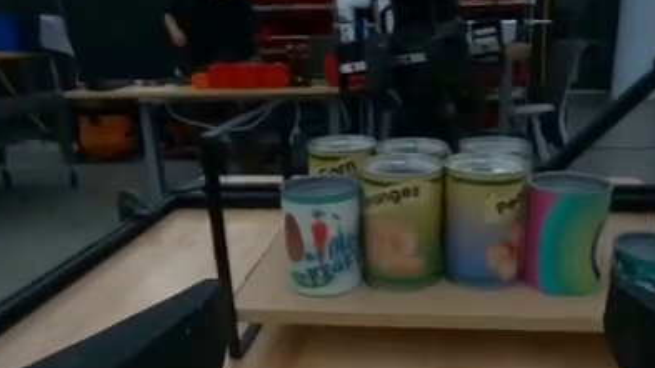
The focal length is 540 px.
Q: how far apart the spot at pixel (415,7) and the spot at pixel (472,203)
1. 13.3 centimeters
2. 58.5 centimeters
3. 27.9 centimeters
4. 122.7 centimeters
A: 3
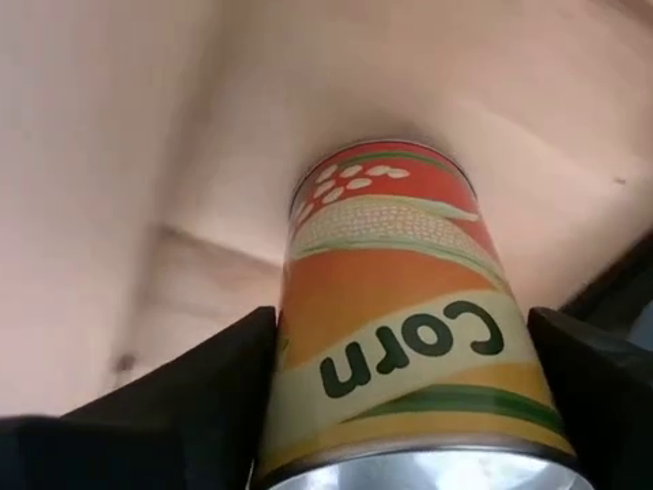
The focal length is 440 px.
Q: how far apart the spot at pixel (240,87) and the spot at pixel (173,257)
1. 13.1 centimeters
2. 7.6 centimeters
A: 2
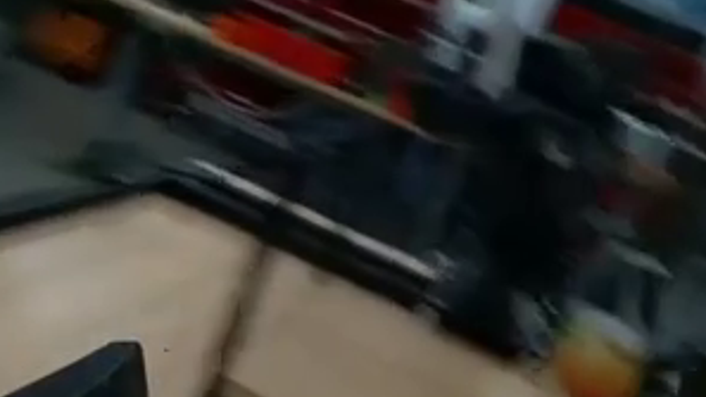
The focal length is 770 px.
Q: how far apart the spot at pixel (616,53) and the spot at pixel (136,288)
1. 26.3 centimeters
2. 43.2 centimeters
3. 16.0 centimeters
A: 2
